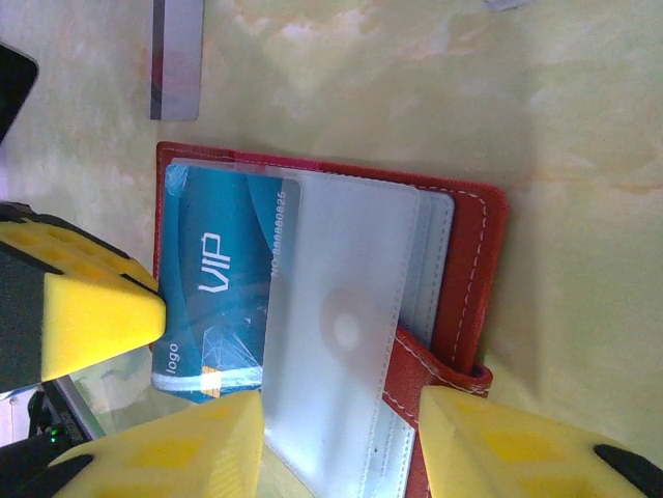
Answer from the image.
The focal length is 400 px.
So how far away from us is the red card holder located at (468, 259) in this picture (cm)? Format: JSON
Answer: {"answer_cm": 8.9}
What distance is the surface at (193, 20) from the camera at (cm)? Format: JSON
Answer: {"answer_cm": 17.4}
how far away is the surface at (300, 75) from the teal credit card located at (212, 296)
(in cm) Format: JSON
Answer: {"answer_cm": 8.0}
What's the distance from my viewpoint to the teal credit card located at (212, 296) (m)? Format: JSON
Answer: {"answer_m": 0.141}
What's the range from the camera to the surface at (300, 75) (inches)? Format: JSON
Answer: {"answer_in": 5.1}
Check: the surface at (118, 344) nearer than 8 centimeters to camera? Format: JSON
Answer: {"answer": false}
